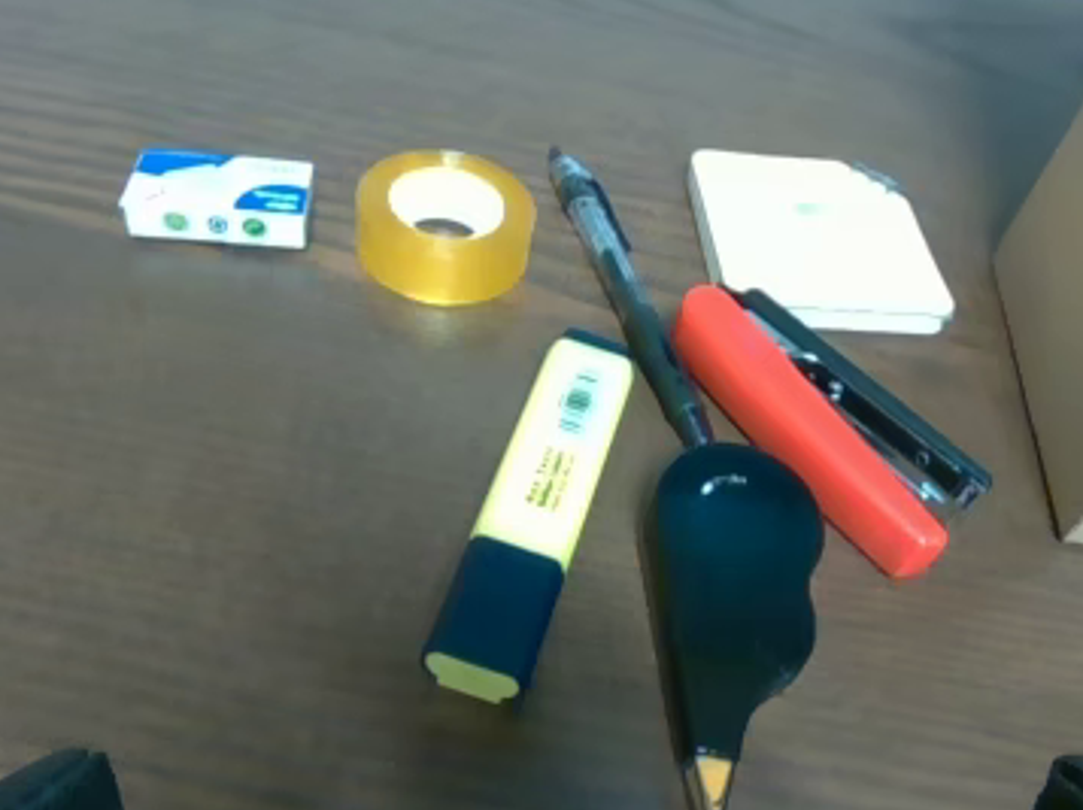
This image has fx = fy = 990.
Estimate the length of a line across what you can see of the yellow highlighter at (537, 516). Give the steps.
Real size ≈ 2.3 cm
Edge pixels: (487, 500), (577, 530)
Size in pixels = √((577 - 487)² + (530 - 500)²) = 95 px
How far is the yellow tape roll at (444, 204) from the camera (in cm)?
30.3
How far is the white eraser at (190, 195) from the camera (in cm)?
28.7
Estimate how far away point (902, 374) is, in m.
0.322
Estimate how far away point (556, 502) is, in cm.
24.5
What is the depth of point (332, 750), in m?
0.212
